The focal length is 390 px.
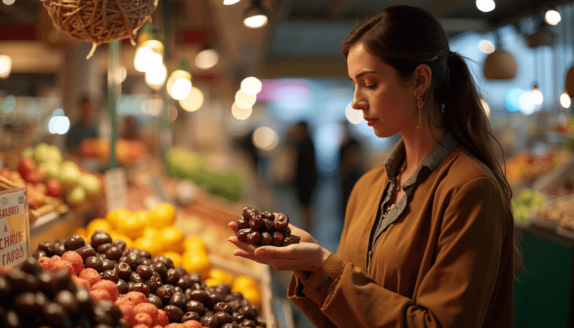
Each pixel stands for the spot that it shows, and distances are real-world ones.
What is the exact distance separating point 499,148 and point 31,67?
1329 centimetres

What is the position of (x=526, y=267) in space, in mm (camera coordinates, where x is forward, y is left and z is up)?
(3461, -2147, -927)

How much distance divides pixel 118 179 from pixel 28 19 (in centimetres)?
751

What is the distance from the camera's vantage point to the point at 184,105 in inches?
273

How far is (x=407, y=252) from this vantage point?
1271mm

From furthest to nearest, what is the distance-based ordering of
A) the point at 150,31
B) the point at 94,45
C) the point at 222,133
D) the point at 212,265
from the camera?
the point at 222,133 > the point at 150,31 > the point at 212,265 > the point at 94,45

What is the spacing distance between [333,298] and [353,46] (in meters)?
0.91

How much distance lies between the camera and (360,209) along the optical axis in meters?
1.71

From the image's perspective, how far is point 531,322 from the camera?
10.4 feet

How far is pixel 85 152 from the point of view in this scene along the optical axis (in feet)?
13.3

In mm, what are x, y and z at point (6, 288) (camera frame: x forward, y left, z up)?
(796, 580, -258)

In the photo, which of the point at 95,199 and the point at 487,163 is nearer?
the point at 487,163

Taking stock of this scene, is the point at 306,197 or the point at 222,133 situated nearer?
the point at 306,197

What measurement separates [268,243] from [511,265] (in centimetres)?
80

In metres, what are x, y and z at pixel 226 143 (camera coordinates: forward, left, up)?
(13.84, 2.17, 0.75)

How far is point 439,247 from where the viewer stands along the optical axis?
1197mm

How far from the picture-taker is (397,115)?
138cm

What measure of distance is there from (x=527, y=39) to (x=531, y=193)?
184cm

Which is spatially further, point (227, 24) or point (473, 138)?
point (227, 24)

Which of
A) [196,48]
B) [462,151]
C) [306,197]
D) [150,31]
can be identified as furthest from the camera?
[196,48]

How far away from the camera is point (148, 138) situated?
7648 millimetres

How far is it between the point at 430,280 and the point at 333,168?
14902 mm

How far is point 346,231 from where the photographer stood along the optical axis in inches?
69.2
